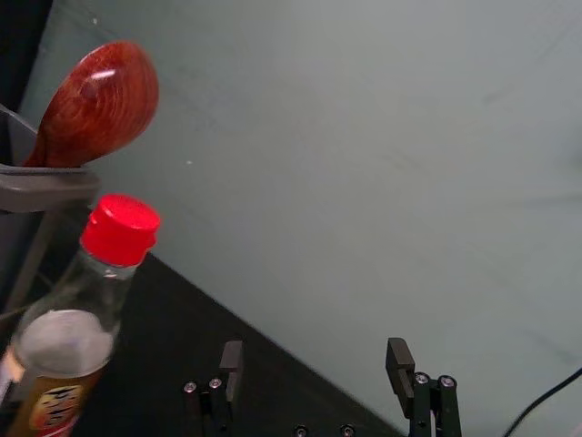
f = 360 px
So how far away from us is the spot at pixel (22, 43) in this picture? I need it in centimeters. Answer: around 74.3 centimeters
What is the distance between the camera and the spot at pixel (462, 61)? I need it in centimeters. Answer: around 60.4 centimeters
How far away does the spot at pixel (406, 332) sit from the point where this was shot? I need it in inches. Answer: around 28.4 inches
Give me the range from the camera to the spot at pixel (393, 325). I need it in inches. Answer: around 28.5 inches
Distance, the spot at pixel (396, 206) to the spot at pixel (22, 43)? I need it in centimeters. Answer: around 83.8 centimeters
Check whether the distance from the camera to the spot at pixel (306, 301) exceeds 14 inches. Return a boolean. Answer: true
